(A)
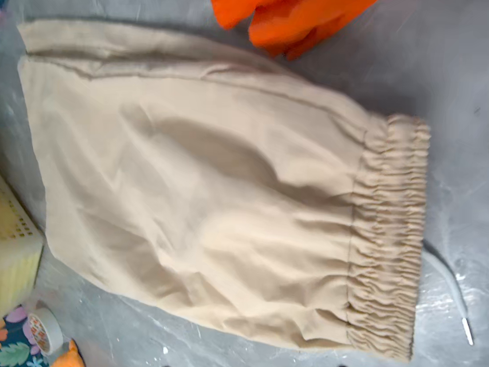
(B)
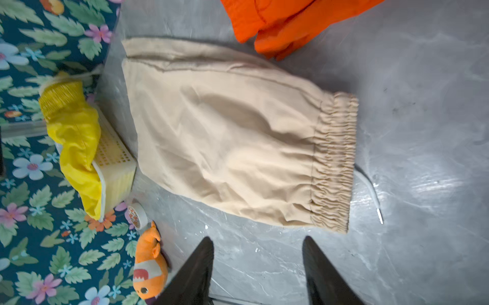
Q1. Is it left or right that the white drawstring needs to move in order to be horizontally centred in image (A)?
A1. Left.

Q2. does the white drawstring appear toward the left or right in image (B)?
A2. Right.

